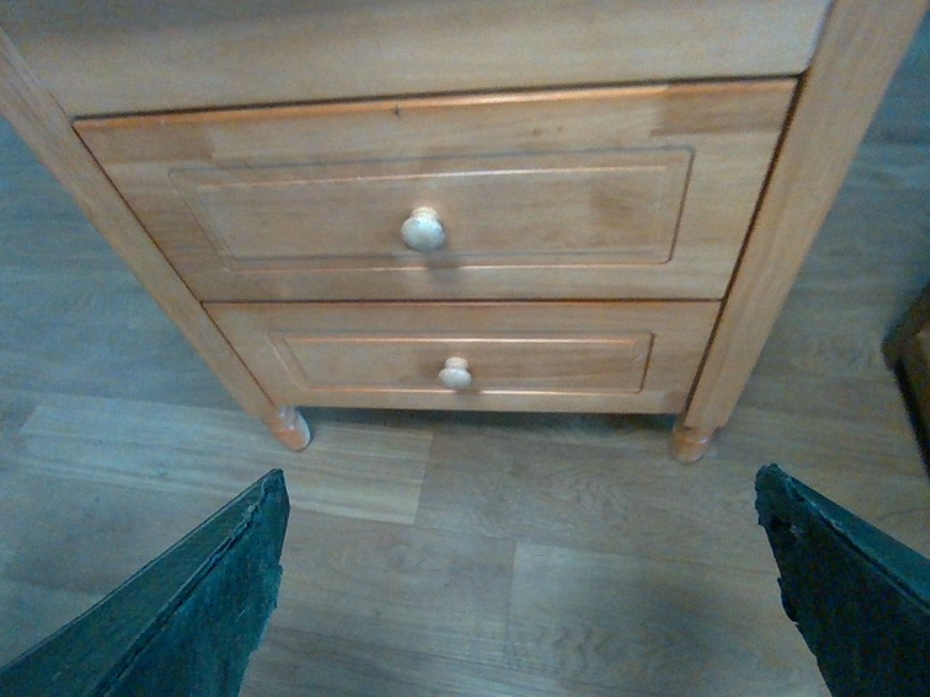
- grip width for the round knob at pixel column 422, row 231: 0.9 in
